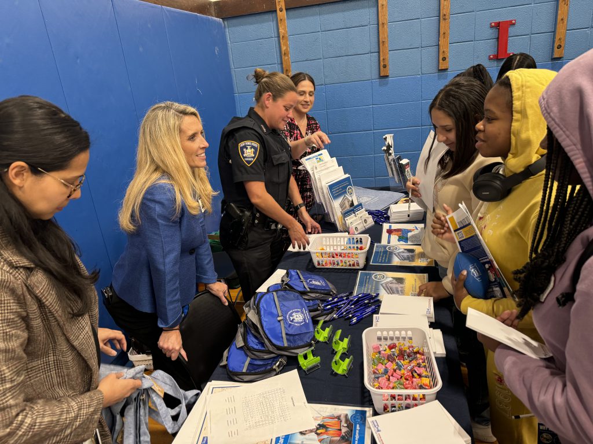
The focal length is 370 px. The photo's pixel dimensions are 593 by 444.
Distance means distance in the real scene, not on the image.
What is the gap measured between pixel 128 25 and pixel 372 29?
230cm

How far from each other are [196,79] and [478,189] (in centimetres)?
305

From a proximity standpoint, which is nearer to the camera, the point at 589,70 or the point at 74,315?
the point at 589,70

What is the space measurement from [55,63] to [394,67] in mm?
3005

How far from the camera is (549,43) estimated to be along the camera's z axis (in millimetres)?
3480

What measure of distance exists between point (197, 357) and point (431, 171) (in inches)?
57.9

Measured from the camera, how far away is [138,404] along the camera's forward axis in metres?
1.16

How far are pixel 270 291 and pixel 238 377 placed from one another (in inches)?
14.3

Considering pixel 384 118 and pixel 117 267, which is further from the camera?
pixel 384 118

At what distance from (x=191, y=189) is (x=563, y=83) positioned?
1.32 meters

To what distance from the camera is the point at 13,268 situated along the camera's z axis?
33.3 inches

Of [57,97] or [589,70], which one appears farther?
[57,97]

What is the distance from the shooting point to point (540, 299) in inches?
32.0

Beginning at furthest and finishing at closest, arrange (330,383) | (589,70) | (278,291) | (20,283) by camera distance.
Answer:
(278,291) > (330,383) > (20,283) > (589,70)

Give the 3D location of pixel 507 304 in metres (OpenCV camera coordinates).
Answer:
(0.63, 0.25, 1.12)

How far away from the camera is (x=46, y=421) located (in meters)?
0.86

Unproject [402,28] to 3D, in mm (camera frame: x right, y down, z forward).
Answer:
(1044, -1913, 3676)

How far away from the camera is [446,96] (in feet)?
5.33

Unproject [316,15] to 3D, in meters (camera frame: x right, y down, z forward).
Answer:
(0.20, -2.10, 3.77)

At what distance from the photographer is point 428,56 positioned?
12.2ft

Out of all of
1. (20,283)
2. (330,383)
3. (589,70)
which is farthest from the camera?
(330,383)

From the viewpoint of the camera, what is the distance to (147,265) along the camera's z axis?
1.60 metres

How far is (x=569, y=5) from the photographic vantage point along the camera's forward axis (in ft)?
10.9
